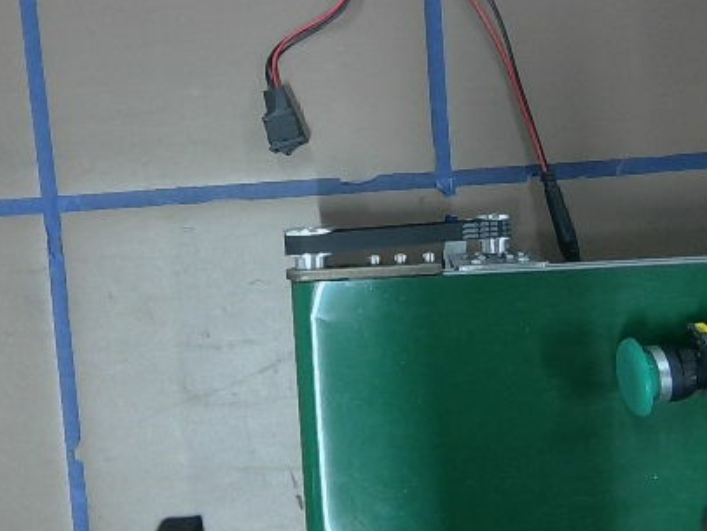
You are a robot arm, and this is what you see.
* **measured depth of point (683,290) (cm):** 40.8
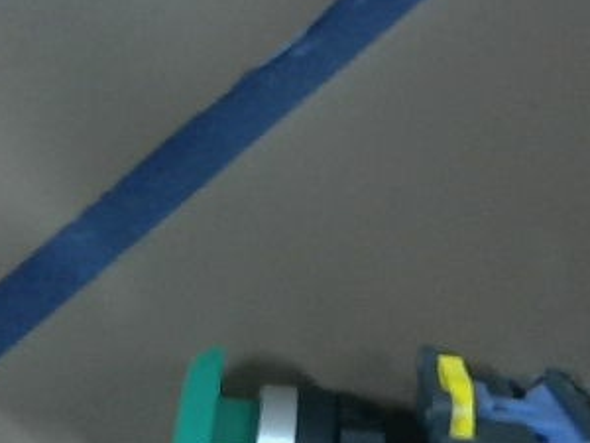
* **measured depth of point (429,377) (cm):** 14.9
